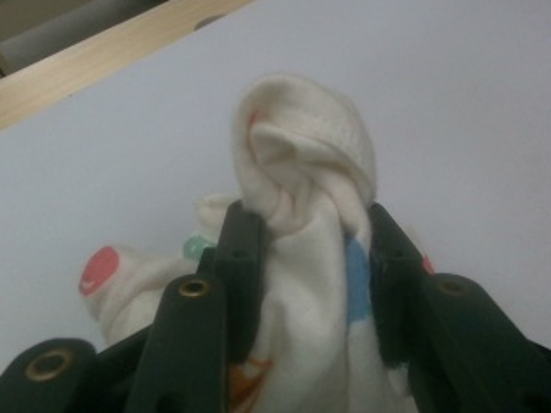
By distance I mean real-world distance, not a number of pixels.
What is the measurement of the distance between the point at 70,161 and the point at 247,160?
0.572 ft

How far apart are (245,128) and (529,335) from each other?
147mm

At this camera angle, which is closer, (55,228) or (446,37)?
(55,228)

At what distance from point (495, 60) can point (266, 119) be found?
0.834ft

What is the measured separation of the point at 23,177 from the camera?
0.21m

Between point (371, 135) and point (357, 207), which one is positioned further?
point (371, 135)

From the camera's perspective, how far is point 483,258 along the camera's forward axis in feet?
0.58

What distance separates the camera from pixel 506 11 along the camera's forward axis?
30.8 cm

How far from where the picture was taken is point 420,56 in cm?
27.5

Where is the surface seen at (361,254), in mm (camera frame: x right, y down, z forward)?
(19, 10, 83)

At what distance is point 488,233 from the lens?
18.6cm

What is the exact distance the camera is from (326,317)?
0.07m

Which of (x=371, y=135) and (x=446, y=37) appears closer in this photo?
(x=371, y=135)

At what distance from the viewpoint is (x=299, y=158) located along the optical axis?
0.09 m

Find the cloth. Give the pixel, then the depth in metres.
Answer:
(306, 258), 0.082 metres

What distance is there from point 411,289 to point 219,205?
0.193 feet

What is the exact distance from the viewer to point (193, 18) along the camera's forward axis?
357 millimetres

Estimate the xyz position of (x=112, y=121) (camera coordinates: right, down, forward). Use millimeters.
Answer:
(-105, -55, 241)
